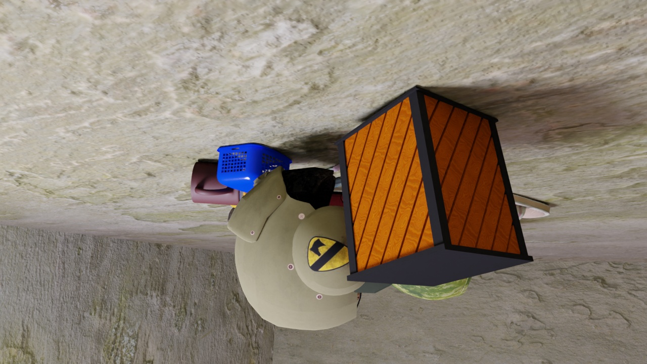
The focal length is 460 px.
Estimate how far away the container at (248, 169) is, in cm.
75.4
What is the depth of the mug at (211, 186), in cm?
81.0
